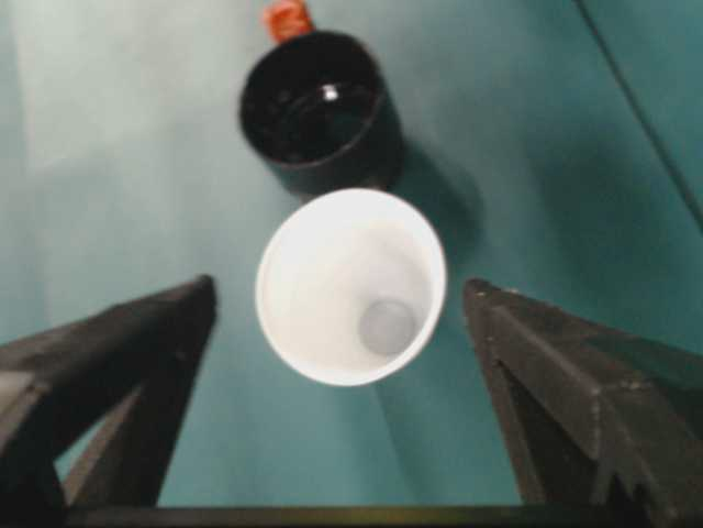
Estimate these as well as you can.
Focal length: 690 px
- Let me check the distance from pixel (570, 154) to pixel (640, 389). Give it in inches. Tell me briefly.
- 11.7 inches or so.
- Who is nearer to the camera, pixel (570, 154) or pixel (640, 389)? Tell me briefly.
- Pixel (640, 389), it seems.
- Give me the range from the camera to pixel (654, 260). Give it in inches. Tell me briefly.
- 12.4 inches.
- For this image, is the camera closer to pixel (114, 189) or not, when compared with pixel (385, 116)? Reply YES or NO.
- NO
